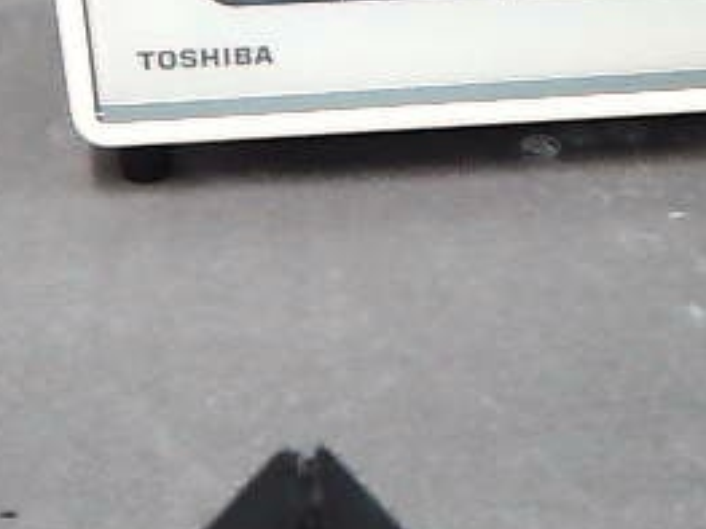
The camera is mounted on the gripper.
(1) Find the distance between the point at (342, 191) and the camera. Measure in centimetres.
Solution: 39.7 centimetres
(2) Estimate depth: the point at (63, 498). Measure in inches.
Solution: 11.1 inches
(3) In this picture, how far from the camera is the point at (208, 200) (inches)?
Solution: 15.4 inches
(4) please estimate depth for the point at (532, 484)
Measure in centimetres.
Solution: 28.9 centimetres
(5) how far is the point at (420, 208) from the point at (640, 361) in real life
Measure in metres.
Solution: 0.093 metres
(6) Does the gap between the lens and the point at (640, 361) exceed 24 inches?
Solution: No
